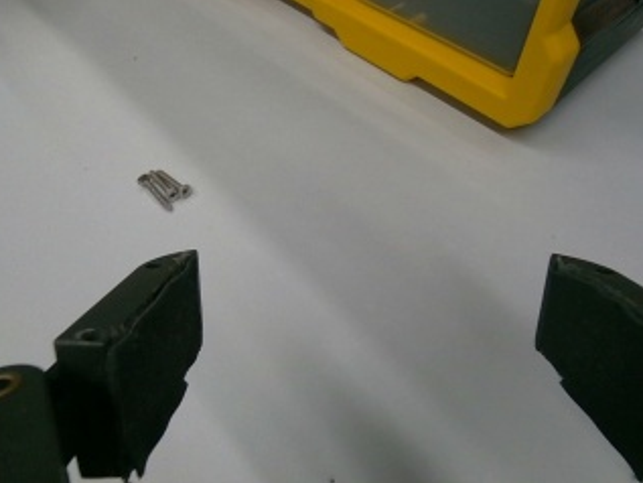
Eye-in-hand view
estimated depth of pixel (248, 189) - 225 mm
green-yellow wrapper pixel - not visible
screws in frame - yes
